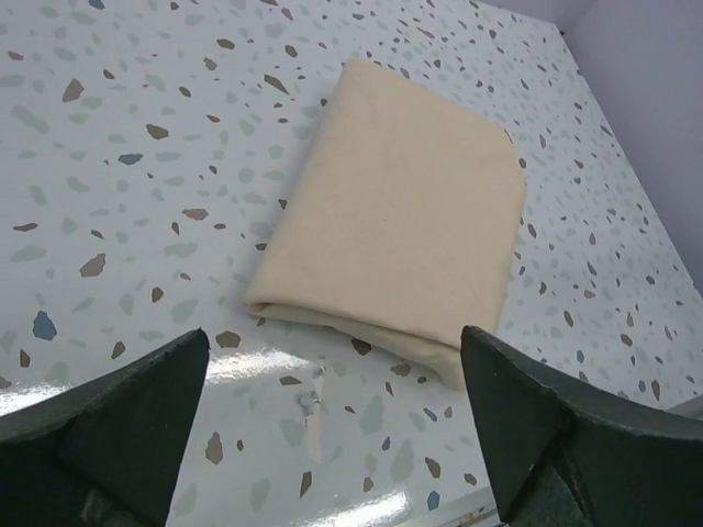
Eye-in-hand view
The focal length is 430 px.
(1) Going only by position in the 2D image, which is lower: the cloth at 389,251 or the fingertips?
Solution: the fingertips
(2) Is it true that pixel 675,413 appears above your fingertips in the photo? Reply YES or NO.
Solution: NO
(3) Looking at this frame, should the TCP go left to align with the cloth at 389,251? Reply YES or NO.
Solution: NO
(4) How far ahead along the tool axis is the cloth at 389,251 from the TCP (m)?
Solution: 0.167
